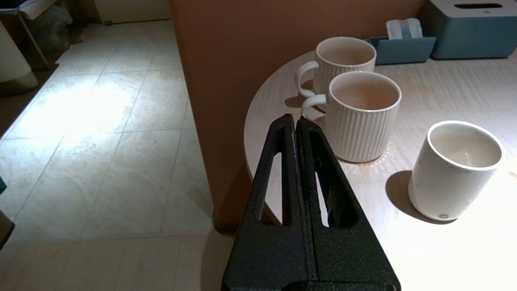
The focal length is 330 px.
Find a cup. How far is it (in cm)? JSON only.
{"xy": [453, 171], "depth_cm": 32.7}
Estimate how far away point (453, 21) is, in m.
0.612
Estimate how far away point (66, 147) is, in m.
1.559
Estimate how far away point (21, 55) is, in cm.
182.9
